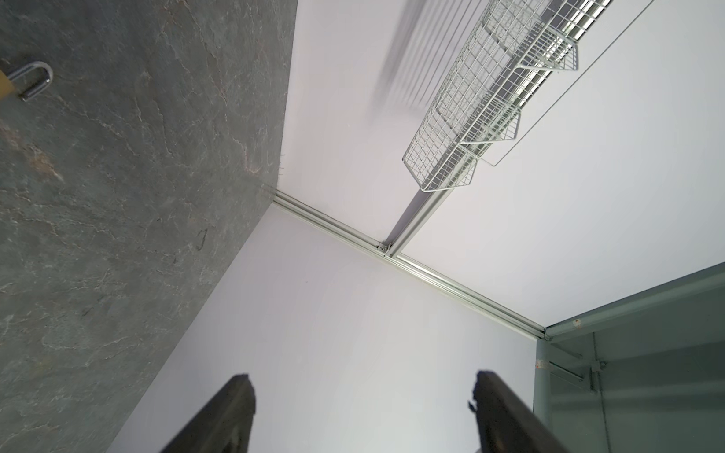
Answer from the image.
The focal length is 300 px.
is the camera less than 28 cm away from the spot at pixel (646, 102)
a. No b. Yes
a.
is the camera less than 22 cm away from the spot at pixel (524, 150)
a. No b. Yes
a.
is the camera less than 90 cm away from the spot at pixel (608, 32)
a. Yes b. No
a.
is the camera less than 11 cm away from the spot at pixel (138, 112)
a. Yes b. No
b.
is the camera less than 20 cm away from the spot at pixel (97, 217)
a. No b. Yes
a.
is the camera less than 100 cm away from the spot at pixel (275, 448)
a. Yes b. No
a.
